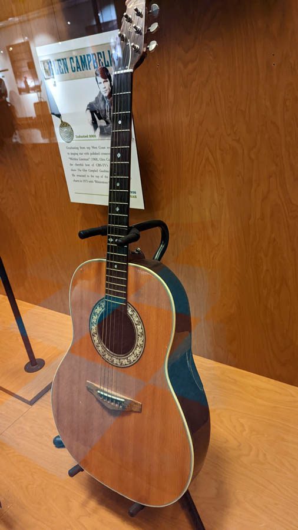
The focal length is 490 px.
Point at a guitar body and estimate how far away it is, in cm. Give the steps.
Location: (143, 387)
Edges: (129, 263), (145, 503)
Apparent size = √((145 - 129)² + (503 - 263)²) = 241 px
Real size ≈ 52.4 cm
Distance from the camera = focal length · real size / apparent size = 490 · 52.4 / 241 = 106.5 cm
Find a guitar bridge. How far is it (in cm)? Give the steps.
Location: (113, 398)
Edges: (86, 387), (141, 411)
Apparent size = √((141 - 86)² + (411 - 387)²) = 60 px
Real size ≈ 13.4 cm
Distance from the camera = focal length · real size / apparent size = 490 · 13.4 / 60 = 109.4 cm
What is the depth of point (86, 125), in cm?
141.4
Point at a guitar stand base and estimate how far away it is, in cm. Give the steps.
Location: (141, 506)
Edges: (68, 473), (200, 518)
Apparent size = √((200 - 68)² + (518 - 473)²) = 139 px
Real size ≈ 31.3 cm
Distance from the camera = focal length · real size / apparent size = 490 · 31.3 / 139 = 110.3 cm
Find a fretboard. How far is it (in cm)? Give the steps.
Location: (119, 189)
Edges: (116, 302), (123, 73)
Apparent size = √((123 - 116)² + (302 - 73)²) = 229 px
Real size ≈ 49.8 cm
Distance from the camera = focal length · real size / apparent size = 490 · 49.8 / 229 = 106.6 cm
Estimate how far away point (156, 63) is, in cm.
123.4
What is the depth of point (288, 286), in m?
1.30
